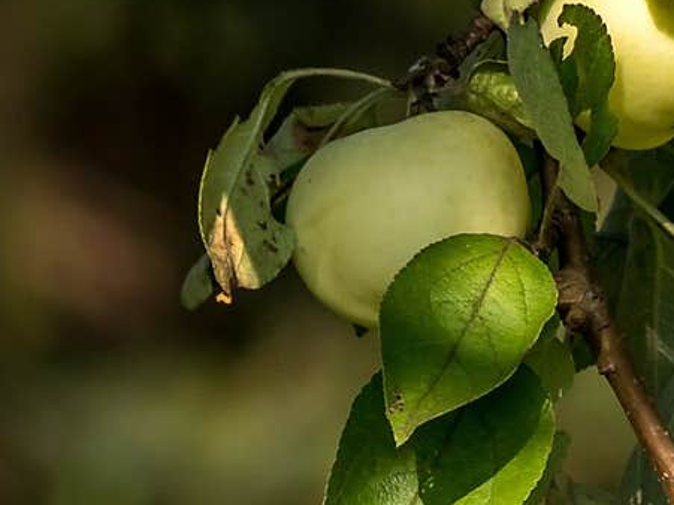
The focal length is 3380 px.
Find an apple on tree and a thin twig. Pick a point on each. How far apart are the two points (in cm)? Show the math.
Apple on tree: at (399, 203), depth ≈ 81.7 cm
Thin twig: at (571, 257), depth ≈ 86.0 cm
Offset in the image plane ≈ 4.3 cm
Depth offset = 86.0 − 81.7 = 4.3 cm
Total distance = √(offset in the image plane² + depth offset²) = √(4.3² + 4.3²) = 6.1 cm
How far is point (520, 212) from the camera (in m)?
0.837
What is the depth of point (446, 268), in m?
0.808
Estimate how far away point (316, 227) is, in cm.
82.8
